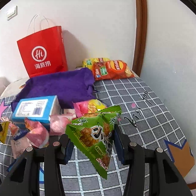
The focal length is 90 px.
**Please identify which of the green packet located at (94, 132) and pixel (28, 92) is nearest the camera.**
green packet located at (94, 132)

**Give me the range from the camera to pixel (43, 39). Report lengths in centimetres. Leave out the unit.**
30.8

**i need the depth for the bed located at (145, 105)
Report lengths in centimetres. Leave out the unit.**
29.8

